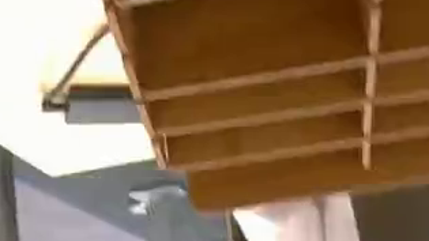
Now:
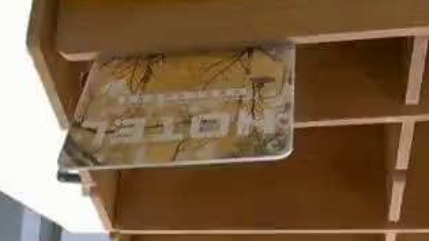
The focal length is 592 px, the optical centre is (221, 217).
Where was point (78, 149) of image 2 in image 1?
out of view
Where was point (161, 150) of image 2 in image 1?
out of view
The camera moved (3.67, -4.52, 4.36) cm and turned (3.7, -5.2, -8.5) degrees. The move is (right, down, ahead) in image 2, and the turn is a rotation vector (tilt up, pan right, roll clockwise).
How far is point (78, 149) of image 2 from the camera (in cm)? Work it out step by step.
Match in image 1: out of view, so can't triangulate
Depth by eye ≈ 14.1 cm
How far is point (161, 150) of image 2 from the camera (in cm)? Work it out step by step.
Match in image 1: out of view, so can't triangulate
Depth by eye ≈ 13.6 cm
